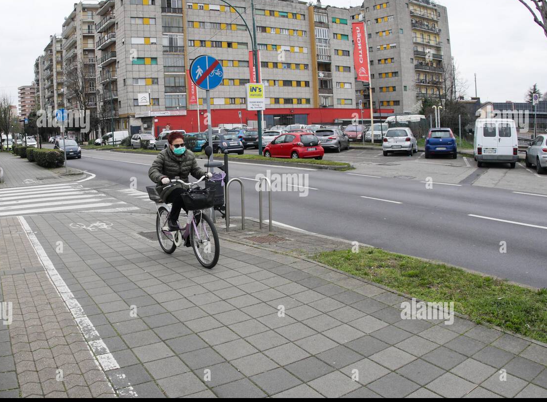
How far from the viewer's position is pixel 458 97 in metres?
68.1

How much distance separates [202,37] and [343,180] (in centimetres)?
6004

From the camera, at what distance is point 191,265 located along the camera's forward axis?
6787 millimetres

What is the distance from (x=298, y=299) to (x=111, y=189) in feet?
45.3

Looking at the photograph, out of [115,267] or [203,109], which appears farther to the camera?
[203,109]

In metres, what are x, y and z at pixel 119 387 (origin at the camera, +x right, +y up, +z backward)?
(-1.02, -1.25, -3.52)

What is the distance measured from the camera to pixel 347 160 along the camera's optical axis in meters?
26.8

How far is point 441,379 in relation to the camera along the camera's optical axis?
11.6ft

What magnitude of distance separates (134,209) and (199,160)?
52.8 feet

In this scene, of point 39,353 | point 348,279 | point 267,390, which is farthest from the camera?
point 348,279

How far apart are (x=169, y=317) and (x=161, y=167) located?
2917 mm

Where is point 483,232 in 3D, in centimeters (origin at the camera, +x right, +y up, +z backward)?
(368, -56, -915)

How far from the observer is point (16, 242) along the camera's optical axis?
29.0 feet

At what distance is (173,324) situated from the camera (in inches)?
183

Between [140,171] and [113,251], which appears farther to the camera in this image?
[140,171]

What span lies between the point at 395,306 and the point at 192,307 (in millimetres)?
1938

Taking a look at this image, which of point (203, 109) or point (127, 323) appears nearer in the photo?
point (127, 323)

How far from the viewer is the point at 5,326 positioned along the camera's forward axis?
15.4 ft

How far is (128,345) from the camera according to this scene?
166 inches

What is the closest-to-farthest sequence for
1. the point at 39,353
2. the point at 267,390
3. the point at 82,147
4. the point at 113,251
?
1. the point at 267,390
2. the point at 39,353
3. the point at 113,251
4. the point at 82,147

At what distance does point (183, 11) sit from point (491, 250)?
70.1m

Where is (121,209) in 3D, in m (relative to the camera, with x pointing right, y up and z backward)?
(-3.76, -0.21, -13.07)

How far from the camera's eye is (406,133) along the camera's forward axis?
2918cm
